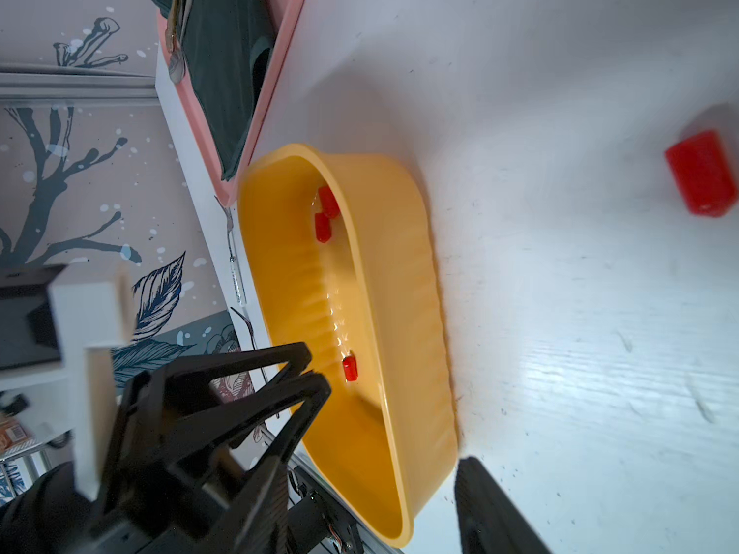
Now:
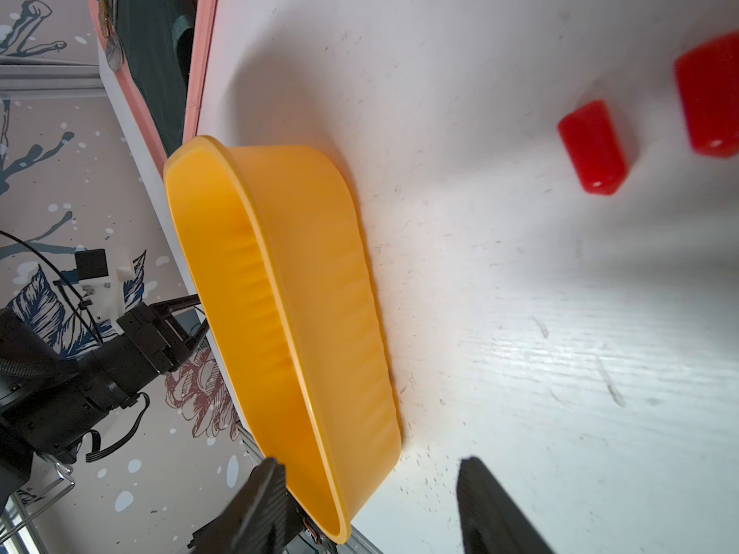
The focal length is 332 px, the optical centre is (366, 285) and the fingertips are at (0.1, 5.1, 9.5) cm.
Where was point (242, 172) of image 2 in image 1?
[337, 175]
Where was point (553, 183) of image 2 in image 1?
[652, 204]
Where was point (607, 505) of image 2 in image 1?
[686, 522]
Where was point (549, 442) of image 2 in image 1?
[624, 456]
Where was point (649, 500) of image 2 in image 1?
[736, 518]
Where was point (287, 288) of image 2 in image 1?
[371, 285]
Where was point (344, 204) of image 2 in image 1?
[419, 214]
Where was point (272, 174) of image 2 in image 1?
[361, 180]
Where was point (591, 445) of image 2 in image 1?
[673, 460]
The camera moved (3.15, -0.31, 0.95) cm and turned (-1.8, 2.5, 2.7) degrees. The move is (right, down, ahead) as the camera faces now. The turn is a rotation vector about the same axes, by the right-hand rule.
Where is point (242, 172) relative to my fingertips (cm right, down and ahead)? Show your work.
In image 1: (337, 175)
Lens distortion: small
Corrected for the turn = (337, 175) rotated by (1.8, -2.5, -2.7) degrees = (316, 165)
Parallax in x = 316 - 242 = 74 px
Pixels from centre = 316 - 366 = -50 px
Depth = (focal length · move right - pixels from centre · move ahead) / parallax = (332 · 3.15 - (-50) · 0.95) / 74 = (1045.8 - (-47.5)) / 74 = 1093.3 / 74 = 14.8 cm
Right of the camera ≈ -5.6 cm
Down from the camera ≈ -4.7 cm
From the fingertips = (right, down, depth) - fingertips = (-5.6, -4.7, 14.8) - (0.1, 5.1, 9.5) = (-5.7, -9.8, 5.3) cm
Between the fingers? no
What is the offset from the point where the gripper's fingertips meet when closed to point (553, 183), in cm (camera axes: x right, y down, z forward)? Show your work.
In image 1: (652, 204)
Lens distortion: small
Corrected for the turn = (652, 204) rotated by (1.8, -2.5, -2.7) degrees = (626, 183)
Parallax in x = 626 - 553 = 73 px
Pixels from centre = 626 - 366 = 260 px
Depth = (focal length · move right - pixels from centre · move ahead) / parallax = (332 · 3.15 - 260 · 0.95) / 73 = (1045.8 - 247) / 73 = 798.8 / 73 = 10.9 cm
Right of the camera ≈ 6.1 cm
Down from the camera ≈ -3.1 cm
From the fingertips = (right, down, depth) - fingertips = (6.1, -3.1, 10.9) - (0.1, 5.1, 9.5) = (6.0, -8.2, 1.4) cm
Between the fingers? no
